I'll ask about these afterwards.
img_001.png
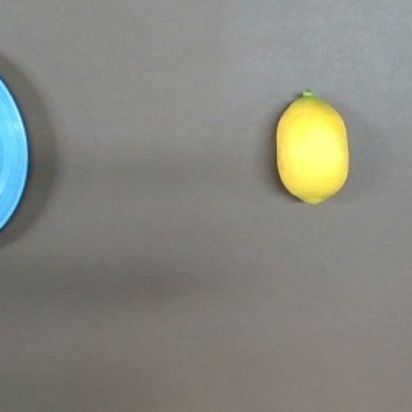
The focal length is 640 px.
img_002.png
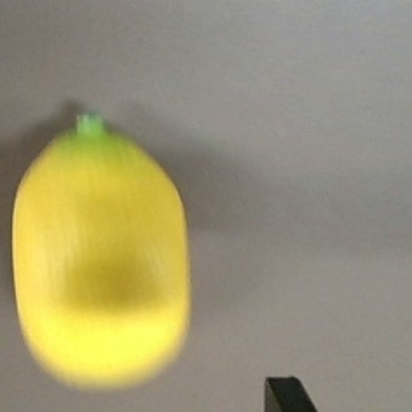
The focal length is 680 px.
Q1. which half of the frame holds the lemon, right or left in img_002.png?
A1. Left.

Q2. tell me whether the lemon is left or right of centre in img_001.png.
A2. Right.

